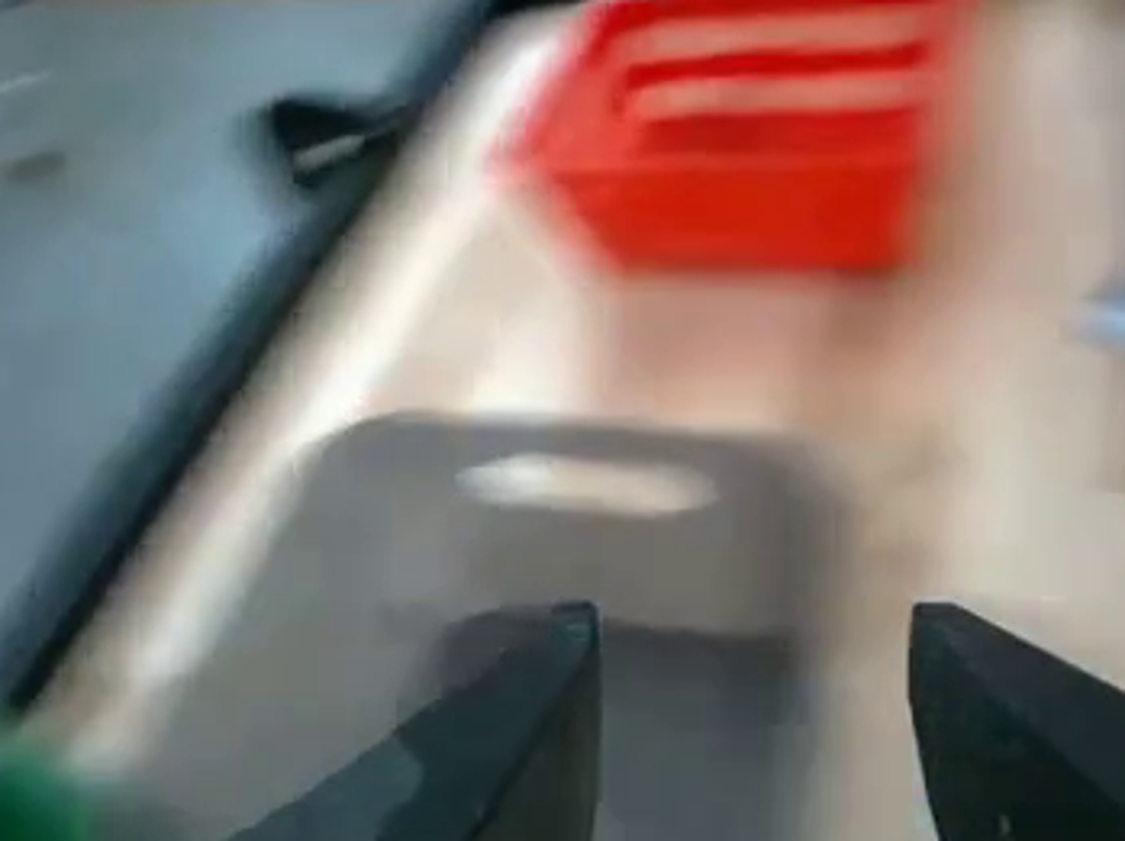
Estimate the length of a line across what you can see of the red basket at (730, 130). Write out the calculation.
Actual size ≈ 14.8 cm
Edges: (530, 117), (936, 117)
Size in pixels = 936 − 530 = 406 px
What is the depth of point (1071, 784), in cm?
7.1
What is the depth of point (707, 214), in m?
0.36
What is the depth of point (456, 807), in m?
0.06
